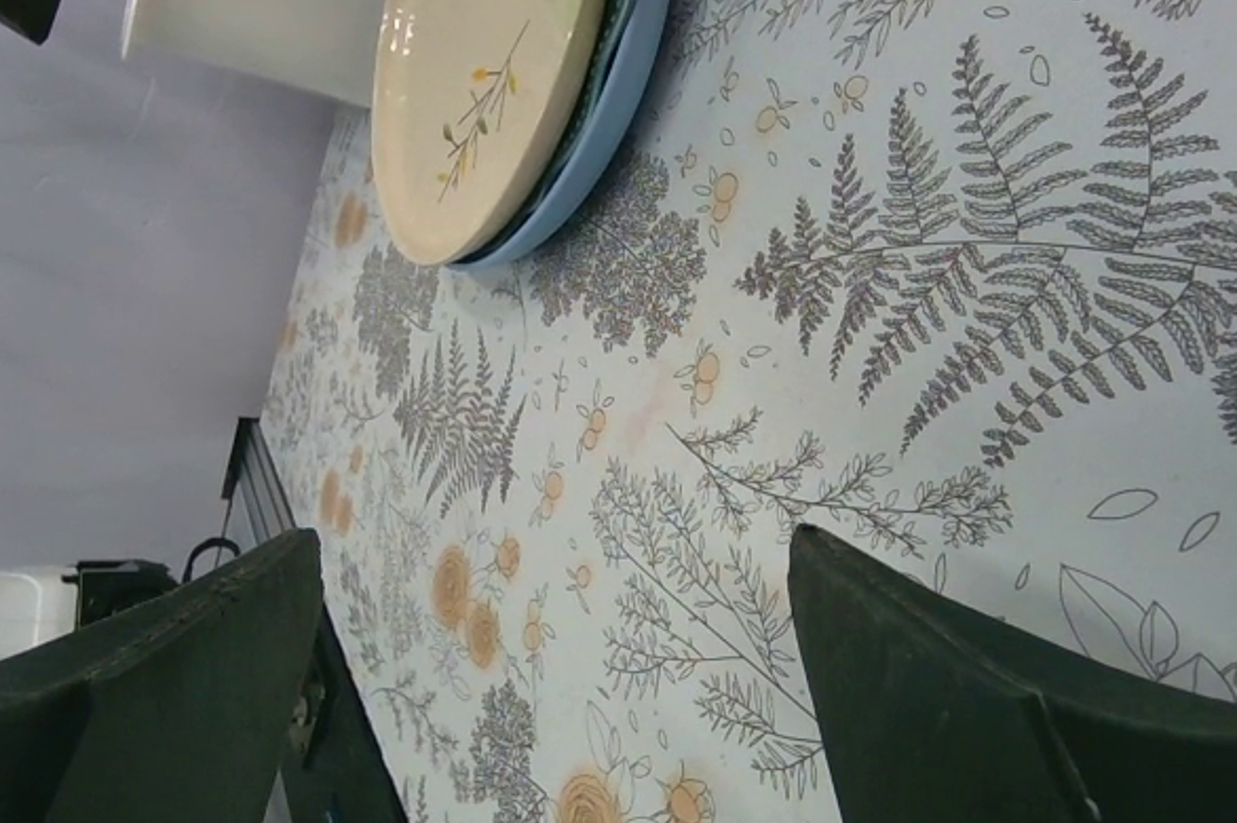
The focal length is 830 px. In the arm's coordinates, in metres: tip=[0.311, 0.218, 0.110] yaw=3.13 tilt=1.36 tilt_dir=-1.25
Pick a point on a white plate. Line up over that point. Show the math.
White plate: pixel (492, 9)
Spot straight below the gripper: (891, 586)
Gap right in the picture ≈ -0.119 m
Gap up in the picture ≈ 0.248 m
Picture right, in the arm's axes = (cos(yaw), sin(yaw)) = (cos(3.13), sin(3.13)) = (-1.000, 0.012)
Picture up, in the arm's axes = (-sin(yaw), cos(yaw)) = (-0.012, -1.000)
Move = gap right × picture right + gap up × picture up = -0.119 × (-1.000, 0.012) + 0.248 × (-0.012, -1.000) = (0.116, -0.249) m
New position = tip + move = (0.311, 0.218) + (0.116, -0.249) = (0.427, -0.031) m
Length of the move = √(0.116² + (-0.249)²) = 0.275 m
Lined up before moving (within 0.02 m)? 0.275 ≥ 0.02, so no
